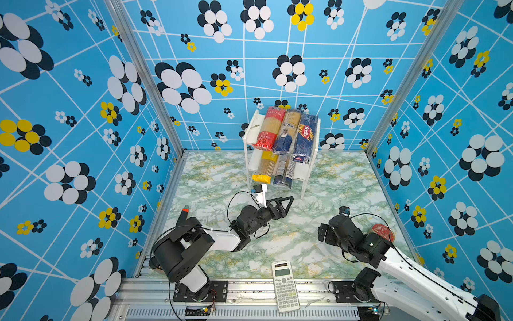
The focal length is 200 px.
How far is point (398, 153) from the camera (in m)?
1.002
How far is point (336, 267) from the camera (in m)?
0.808
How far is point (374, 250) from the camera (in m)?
0.538
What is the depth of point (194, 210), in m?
0.974
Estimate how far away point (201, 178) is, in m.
1.102
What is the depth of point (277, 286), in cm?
75.0
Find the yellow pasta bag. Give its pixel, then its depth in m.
(269, 158), 0.930 m
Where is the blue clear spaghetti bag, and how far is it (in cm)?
(284, 143), 73.8 cm
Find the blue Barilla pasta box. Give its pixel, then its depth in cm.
(307, 129), 78.4 cm
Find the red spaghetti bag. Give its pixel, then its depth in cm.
(266, 140), 74.2 cm
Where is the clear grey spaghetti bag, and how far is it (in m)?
(285, 171), 0.881 m
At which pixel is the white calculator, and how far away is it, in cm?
(284, 286), 74.9 cm
